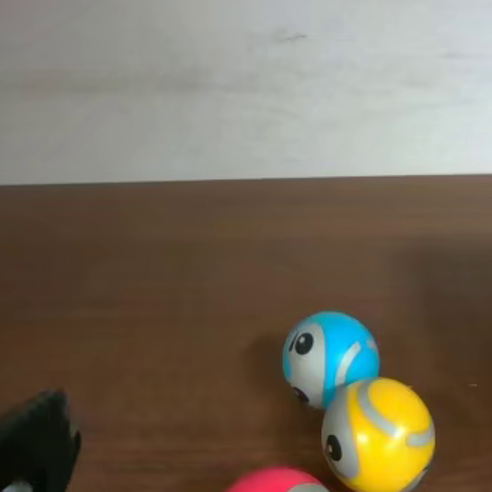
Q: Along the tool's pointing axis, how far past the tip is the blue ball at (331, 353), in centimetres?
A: approx. 14.9 cm
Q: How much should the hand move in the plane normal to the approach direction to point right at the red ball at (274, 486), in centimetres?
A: left 1.5 cm; down 11.0 cm
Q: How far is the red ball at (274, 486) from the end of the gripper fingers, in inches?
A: approx. 5.1 in
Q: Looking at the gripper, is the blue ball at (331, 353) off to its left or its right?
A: right
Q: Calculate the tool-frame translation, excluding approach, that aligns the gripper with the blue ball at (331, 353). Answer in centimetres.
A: right 1.2 cm; down 10.7 cm
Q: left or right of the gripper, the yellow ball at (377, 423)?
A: right
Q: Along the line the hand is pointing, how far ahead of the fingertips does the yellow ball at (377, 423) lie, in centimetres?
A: approx. 9.9 cm
